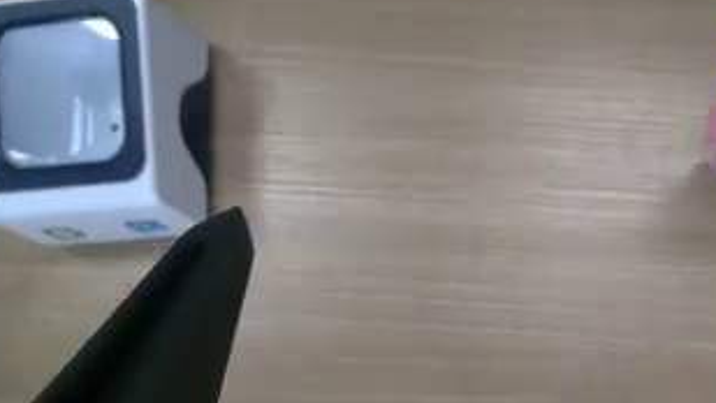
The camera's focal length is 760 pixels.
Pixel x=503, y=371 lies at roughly 14.0 in from the camera.
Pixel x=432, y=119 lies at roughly 15.7 in from the camera.
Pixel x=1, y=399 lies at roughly 16.7 in from the camera.
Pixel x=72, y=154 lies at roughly 14.9 in from the camera.
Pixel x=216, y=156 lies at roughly 16.7 in from the camera.
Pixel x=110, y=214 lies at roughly 15.0 in from the camera.
